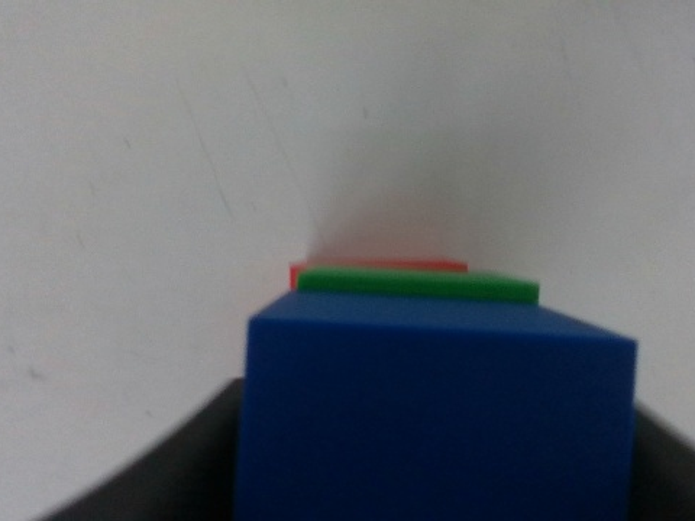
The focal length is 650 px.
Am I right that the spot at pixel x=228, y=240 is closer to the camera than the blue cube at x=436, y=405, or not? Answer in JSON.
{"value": false}
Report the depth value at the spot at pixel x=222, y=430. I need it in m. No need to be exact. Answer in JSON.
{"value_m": 0.10}
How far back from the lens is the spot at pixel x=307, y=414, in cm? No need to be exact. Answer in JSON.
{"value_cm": 10}
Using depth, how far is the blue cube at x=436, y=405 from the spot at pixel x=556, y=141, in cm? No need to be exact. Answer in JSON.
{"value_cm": 17}
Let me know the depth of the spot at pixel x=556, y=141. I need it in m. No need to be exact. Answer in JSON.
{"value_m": 0.24}
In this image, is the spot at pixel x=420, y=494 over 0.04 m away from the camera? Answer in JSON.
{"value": true}
